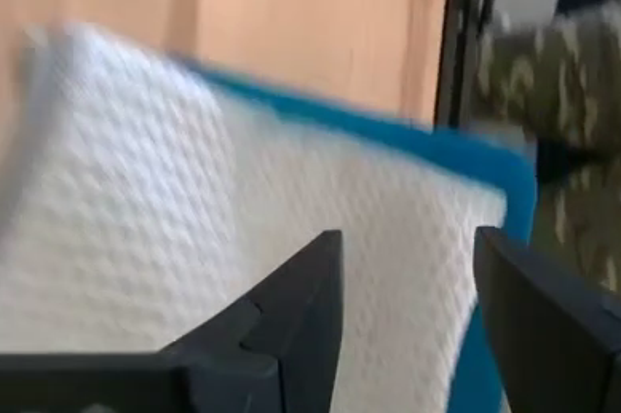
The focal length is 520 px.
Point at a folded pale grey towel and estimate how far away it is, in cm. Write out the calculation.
Location: (227, 267)
Endpoints: (4, 184), (470, 315)
Apparent size = sqrt((470 - 4)**2 + (315 - 184)**2) = 484 px
Real size ~ 16.7 cm
Distance from the camera = focal length * real size / apparent size = 520 * 16.7 / 484 = 17.9 cm
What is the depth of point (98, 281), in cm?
15.2
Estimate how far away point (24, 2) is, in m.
0.221
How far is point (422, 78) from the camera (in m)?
0.285
